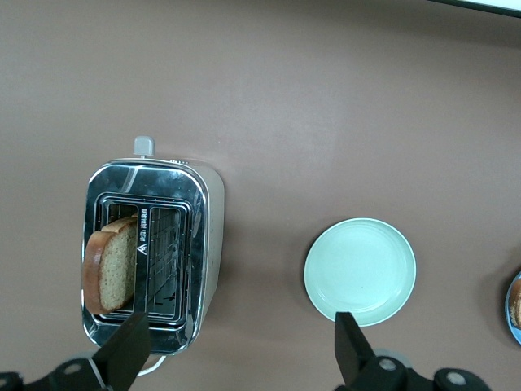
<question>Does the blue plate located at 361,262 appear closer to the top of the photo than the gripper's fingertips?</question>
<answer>yes</answer>
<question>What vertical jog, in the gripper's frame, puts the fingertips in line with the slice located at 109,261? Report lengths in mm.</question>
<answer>25 down</answer>
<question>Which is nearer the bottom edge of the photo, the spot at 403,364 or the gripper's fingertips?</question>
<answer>the spot at 403,364</answer>
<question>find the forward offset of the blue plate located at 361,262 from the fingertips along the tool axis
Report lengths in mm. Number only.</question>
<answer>399</answer>
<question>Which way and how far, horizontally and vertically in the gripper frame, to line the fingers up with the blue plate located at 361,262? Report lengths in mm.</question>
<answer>187 to the right; 88 down</answer>
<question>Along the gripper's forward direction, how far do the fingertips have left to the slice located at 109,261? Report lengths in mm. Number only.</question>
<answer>191</answer>
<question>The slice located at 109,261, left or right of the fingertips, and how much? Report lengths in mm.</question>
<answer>165 to the left</answer>
